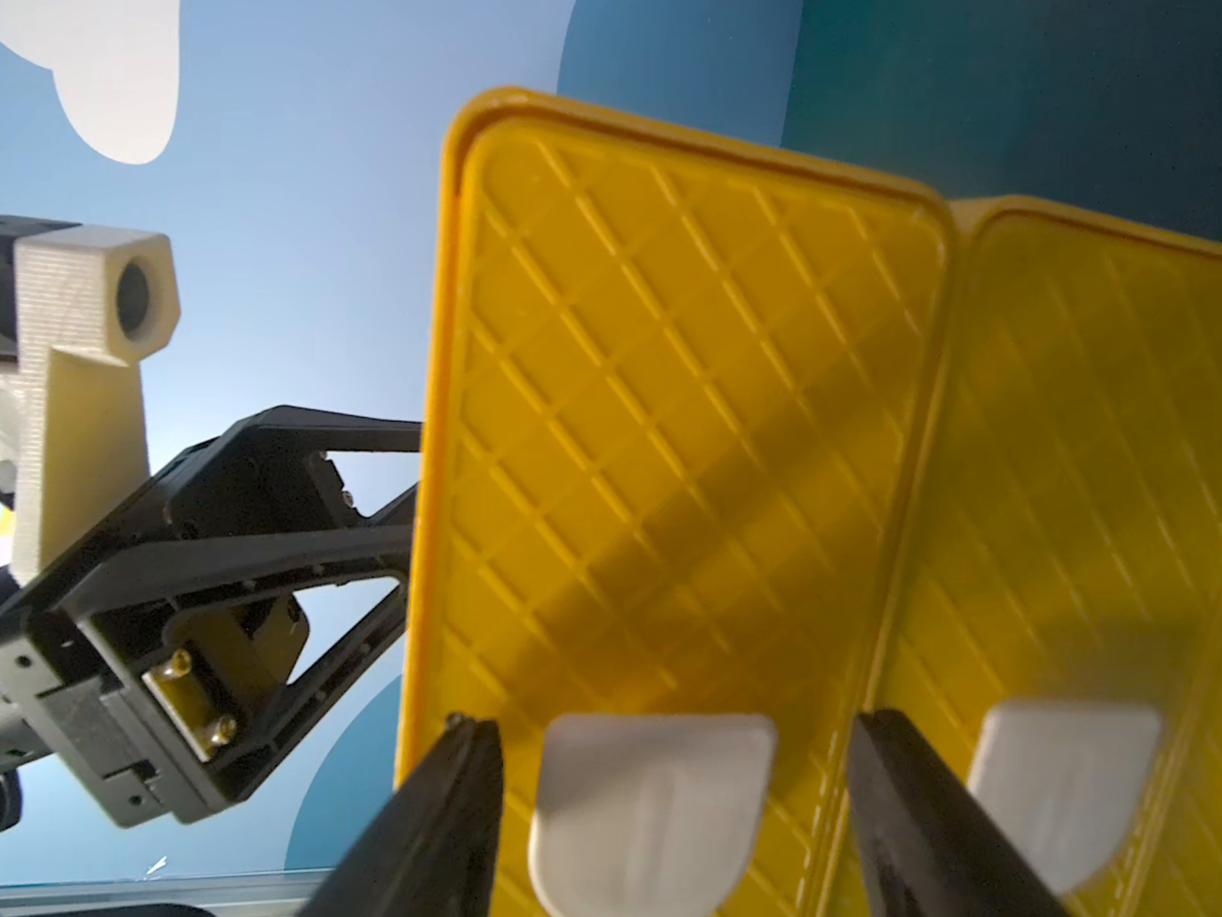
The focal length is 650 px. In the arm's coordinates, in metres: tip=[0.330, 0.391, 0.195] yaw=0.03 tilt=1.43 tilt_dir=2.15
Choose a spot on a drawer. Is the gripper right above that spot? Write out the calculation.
Drawer: at (683, 405)
Where the gripper would land: (688, 775)
Gap right in the image: about 0.028 m
Gap up in the image: about 0.040 m
Image right, in the arm's axes = (cos(yaw), sin(yaw)) = (cos(0.03), sin(0.03)) = (1.000, 0.030)
Image up, in the arm's axes = (-sin(yaw), cos(yaw)) = (-0.030, 1.000)
Move = gap right * image right + gap up * image up = 0.028 * (1.000, 0.030) + 0.040 * (-0.030, 1.000) = (0.027, 0.041) m
Goal = tip + move = (0.330, 0.391) + (0.027, 0.041) = (0.357, 0.432) m
Length of the move = sqrt(0.027^2 + 0.041^2) = 0.049 m
Lined up (within 0.02 m)? 0.049 >= 0.02, so no
